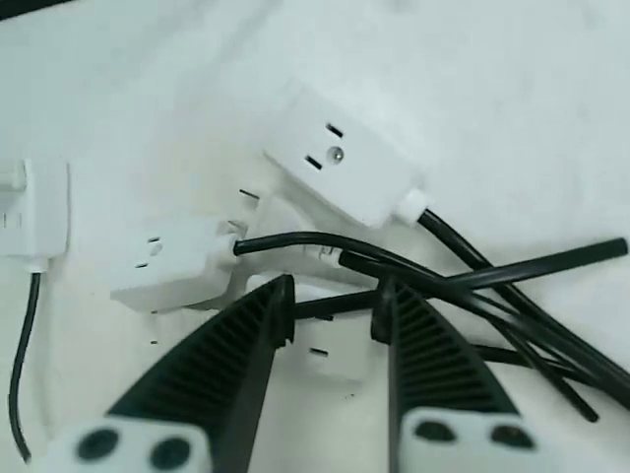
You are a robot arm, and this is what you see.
Prompt: Tell me the distance from the viewpoint to pixel [180, 193].
1: 18.7 cm
2: 35.3 cm
3: 9.9 cm
4: 66.7 cm
Response: 1

Prompt: Is pixel [31, 261] more remote from the camera than the outlet socket at [341, 167]?
1: No
2: Yes
Response: 2

Prompt: camera to pixel [542, 42] distance pls
1: 26.3 cm
2: 13.0 cm
Response: 2

Prompt: What depth would a depth sensor at the camera report for the white plug at [331, 357]?
1: 48.5 cm
2: 14.1 cm
3: 26.2 cm
Response: 2

Prompt: How far apart, point to point, are pixel [180, 193] and the outlet socket at [341, 167]?
1: 1.7 cm
2: 3.8 cm
3: 8.3 cm
4: 0.8 cm
Response: 3

Prompt: how far away is pixel [569, 256] from the camera in this shot
1: 8.6 cm
2: 12.1 cm
3: 6.0 cm
4: 17.2 cm
Response: 2

Prompt: Of pixel [465, 350] and pixel [533, 323], which one is farther from the camera?
1: pixel [533, 323]
2: pixel [465, 350]
Response: 1

